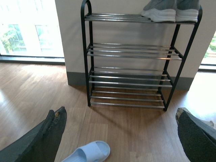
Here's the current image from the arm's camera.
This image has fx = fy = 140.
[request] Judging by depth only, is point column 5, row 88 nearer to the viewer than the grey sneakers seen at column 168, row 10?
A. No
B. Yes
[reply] A. No
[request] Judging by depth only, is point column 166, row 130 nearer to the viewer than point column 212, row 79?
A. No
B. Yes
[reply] B. Yes
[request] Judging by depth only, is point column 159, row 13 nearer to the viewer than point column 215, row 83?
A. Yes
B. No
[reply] A. Yes
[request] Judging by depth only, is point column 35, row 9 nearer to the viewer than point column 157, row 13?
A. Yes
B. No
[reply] B. No
